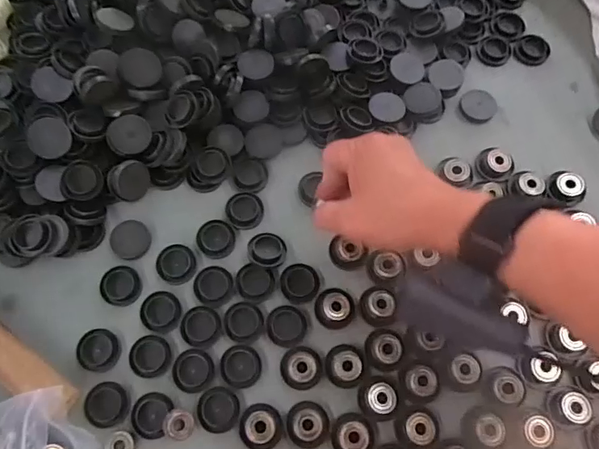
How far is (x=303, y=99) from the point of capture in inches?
17.50

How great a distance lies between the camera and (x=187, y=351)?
0.371 metres

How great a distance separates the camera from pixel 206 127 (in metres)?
0.430

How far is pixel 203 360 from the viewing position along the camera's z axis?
370mm

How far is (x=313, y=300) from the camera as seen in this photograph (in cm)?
39.4

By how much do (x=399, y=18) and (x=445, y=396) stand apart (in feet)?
1.171

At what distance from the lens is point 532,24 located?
1.660 ft

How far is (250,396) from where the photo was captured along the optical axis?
0.368 meters

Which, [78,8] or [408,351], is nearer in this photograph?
[408,351]

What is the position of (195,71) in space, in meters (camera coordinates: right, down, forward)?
(-0.094, -0.138, 0.441)

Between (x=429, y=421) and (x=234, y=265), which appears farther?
(x=234, y=265)

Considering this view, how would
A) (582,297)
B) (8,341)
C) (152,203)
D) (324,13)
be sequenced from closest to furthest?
(582,297)
(8,341)
(152,203)
(324,13)

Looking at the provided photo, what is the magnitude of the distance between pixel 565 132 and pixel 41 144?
1.512 feet

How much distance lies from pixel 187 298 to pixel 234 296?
3.8 cm

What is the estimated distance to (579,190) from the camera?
1.409 ft

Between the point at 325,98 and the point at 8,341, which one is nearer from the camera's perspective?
the point at 8,341

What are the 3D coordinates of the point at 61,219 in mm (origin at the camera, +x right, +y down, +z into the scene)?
(-190, -4, 385)

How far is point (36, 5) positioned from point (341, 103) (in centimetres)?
31.2

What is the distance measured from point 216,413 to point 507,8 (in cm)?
47.5

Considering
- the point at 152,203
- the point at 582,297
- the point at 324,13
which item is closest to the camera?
the point at 582,297

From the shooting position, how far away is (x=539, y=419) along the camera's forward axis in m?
0.357

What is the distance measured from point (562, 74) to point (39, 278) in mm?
516

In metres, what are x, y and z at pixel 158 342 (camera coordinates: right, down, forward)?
(-0.110, 0.092, 0.376)
